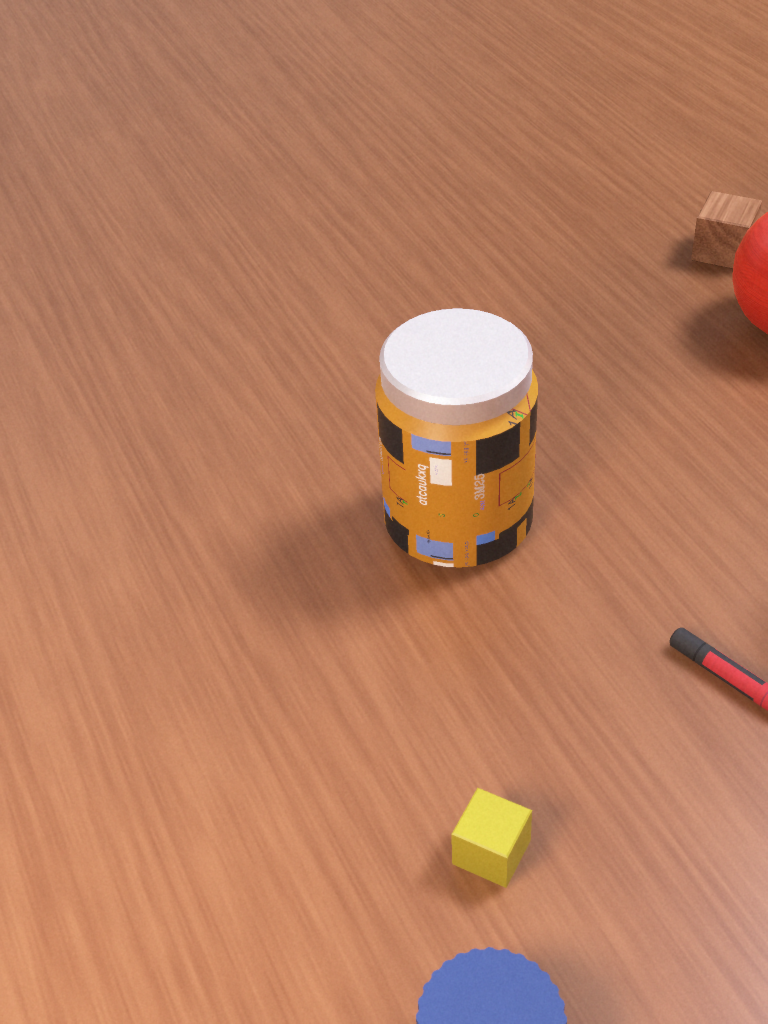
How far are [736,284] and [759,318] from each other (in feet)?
0.08

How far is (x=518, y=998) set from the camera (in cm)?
44.0

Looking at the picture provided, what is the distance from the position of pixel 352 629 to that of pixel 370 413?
149mm

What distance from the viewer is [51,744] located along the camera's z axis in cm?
56.2

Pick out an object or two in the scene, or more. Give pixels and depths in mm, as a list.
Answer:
- cube [723, 227]: 764 mm

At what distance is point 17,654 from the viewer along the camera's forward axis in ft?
1.96

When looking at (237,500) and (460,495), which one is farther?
(237,500)

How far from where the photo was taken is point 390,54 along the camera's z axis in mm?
997

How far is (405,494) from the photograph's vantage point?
1.949ft

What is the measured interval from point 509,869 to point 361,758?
0.08 m

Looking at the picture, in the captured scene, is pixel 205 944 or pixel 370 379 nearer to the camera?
pixel 205 944

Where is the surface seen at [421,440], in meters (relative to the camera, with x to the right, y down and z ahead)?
(0.016, -0.030, 0.564)

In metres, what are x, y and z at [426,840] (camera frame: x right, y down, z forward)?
(0.017, 0.129, 0.520)

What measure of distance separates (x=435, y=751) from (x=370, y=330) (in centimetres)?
29.1

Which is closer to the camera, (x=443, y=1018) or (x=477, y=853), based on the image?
(x=443, y=1018)

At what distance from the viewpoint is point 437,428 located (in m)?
0.56

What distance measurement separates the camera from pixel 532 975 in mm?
445

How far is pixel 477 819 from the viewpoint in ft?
1.64
